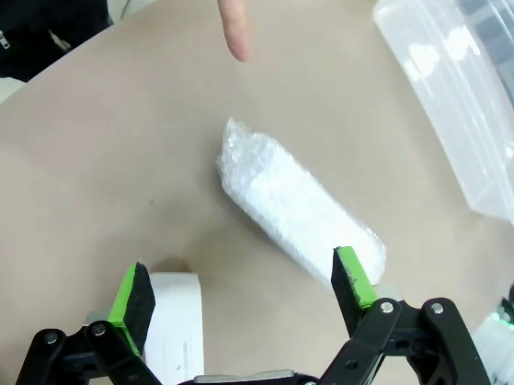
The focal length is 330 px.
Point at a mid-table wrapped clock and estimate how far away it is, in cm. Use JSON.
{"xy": [299, 207], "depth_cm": 24.4}
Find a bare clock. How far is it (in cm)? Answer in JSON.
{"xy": [173, 326], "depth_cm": 23.8}
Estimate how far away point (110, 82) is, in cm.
31.3
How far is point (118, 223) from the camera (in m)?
0.307
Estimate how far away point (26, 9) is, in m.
0.327
